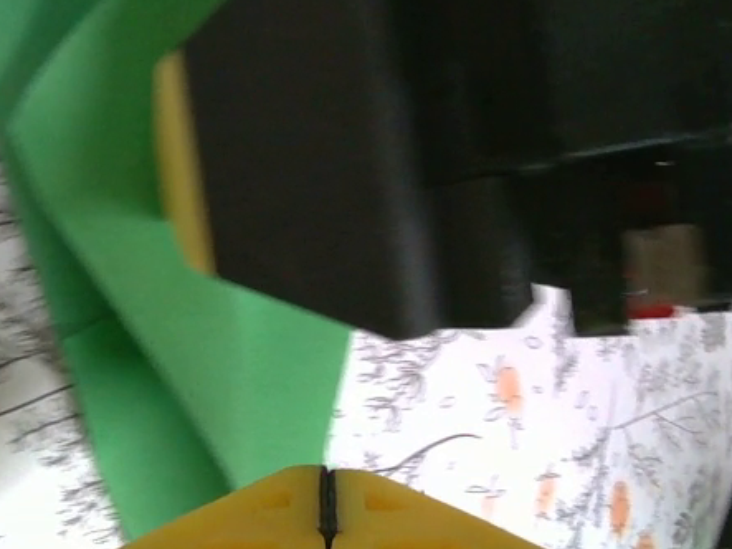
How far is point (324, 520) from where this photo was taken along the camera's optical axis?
2.93 inches

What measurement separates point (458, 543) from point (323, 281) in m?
0.038

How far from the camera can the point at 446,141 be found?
8.6 cm

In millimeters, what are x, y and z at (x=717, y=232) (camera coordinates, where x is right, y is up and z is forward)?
(38, 5, 72)

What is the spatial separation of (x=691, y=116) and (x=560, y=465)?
0.213m

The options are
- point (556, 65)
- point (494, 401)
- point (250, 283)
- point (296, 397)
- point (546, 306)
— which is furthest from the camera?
point (546, 306)

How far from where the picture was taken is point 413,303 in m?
0.085

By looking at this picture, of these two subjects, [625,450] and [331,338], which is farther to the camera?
[625,450]

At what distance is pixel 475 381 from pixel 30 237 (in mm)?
148

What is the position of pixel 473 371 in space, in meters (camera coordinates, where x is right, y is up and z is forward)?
(0.035, -0.032, 0.217)

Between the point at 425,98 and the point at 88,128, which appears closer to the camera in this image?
the point at 425,98

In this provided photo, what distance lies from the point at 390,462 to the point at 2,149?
0.419 feet

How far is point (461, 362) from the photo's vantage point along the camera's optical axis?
0.213 metres

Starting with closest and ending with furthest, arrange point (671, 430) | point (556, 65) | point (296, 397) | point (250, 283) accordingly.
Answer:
point (556, 65), point (250, 283), point (296, 397), point (671, 430)

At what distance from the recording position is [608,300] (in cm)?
9.2

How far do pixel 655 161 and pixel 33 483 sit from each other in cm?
11.5

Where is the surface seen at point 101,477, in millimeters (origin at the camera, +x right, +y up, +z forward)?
(-51, -39, 122)

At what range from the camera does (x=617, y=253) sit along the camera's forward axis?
9.0 cm

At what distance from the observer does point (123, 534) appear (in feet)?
0.408

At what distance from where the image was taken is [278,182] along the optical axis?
91 millimetres

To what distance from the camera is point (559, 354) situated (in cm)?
26.2

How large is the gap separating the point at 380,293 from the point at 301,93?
0.096ft

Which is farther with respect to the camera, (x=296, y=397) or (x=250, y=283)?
(x=296, y=397)
